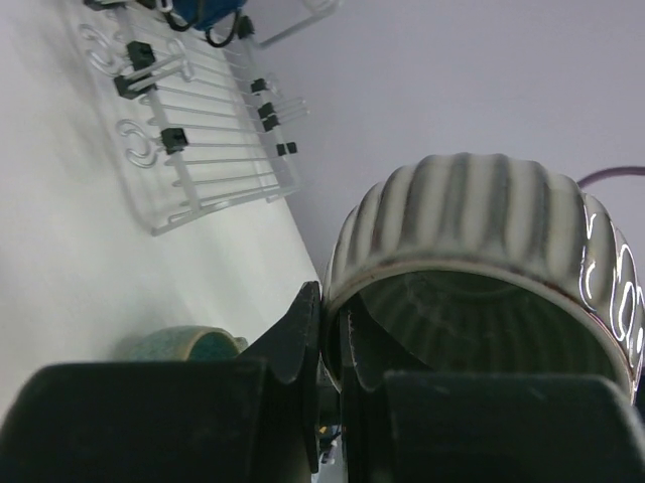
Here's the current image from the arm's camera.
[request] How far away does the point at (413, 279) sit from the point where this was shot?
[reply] Roughly 6.4 in.
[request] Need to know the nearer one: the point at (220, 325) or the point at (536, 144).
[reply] The point at (220, 325).
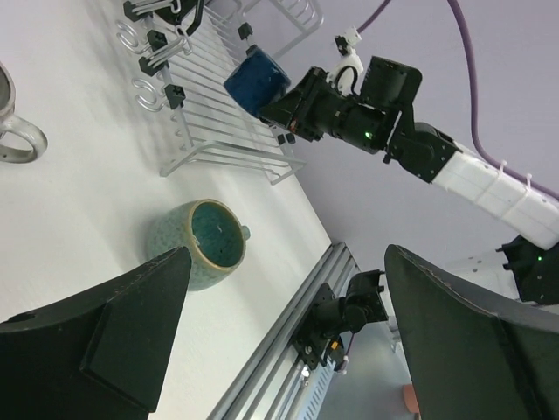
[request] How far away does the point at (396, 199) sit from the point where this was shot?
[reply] Roughly 32.9 in.
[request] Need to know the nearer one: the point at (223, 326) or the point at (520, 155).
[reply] The point at (223, 326).
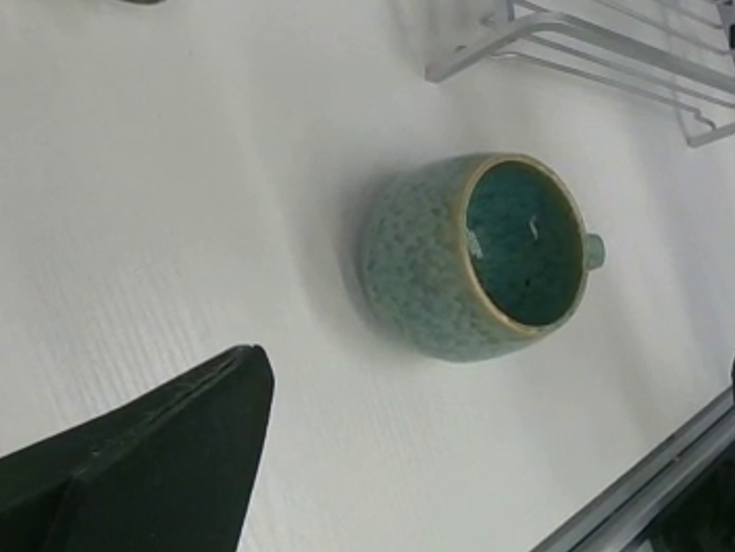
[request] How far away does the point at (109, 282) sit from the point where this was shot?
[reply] Roughly 14.1 in.
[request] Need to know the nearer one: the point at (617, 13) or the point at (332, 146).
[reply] The point at (332, 146).
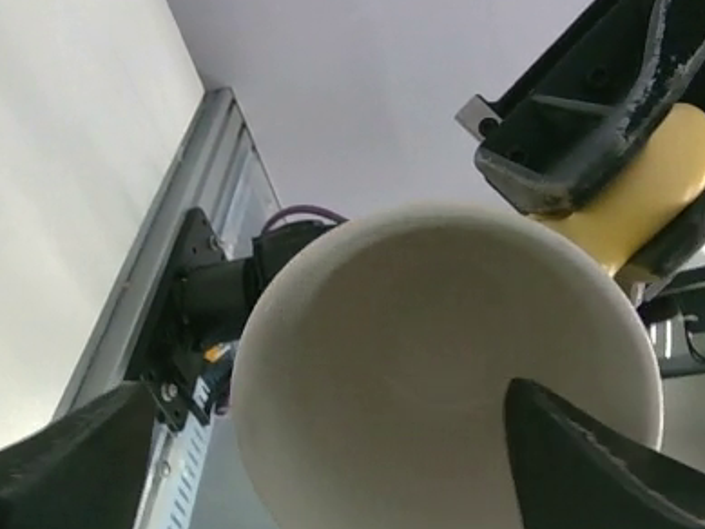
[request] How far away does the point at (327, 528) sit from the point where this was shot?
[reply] Roughly 6.0 in.
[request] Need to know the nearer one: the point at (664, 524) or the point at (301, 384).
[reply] The point at (664, 524).
